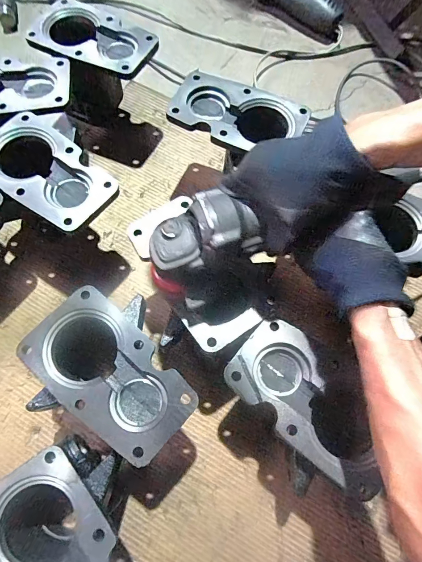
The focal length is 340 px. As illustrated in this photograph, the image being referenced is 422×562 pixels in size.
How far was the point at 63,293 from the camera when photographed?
1.666 feet

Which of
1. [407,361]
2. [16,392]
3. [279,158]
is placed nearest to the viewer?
[407,361]

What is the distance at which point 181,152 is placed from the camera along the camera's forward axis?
62.2cm

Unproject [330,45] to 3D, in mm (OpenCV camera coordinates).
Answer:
(243, -483, 755)

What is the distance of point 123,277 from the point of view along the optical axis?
1.720ft

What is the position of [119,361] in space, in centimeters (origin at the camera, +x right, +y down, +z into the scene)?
(-10.2, 9.0, 35.8)

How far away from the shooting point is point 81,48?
1.711 ft

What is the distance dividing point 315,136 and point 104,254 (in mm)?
370

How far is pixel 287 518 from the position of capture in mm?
412

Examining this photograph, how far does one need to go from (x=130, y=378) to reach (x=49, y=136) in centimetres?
34.4

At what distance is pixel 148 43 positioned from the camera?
1.778 ft

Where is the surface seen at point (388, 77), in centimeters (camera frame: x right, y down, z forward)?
(34.6, -39.6, 72.0)

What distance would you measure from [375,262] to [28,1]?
36.08 inches

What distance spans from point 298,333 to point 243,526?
0.262m

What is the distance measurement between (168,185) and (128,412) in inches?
15.62

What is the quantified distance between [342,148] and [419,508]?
263 millimetres

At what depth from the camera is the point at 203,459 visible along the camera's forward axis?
1.410ft

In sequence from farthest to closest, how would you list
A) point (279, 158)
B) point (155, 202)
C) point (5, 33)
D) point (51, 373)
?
point (5, 33) → point (155, 202) → point (51, 373) → point (279, 158)

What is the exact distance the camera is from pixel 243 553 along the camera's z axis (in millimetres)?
391

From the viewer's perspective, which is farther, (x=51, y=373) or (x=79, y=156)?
(x=79, y=156)

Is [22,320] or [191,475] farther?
[22,320]

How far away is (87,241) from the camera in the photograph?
54.3 centimetres

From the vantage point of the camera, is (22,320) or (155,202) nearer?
(22,320)
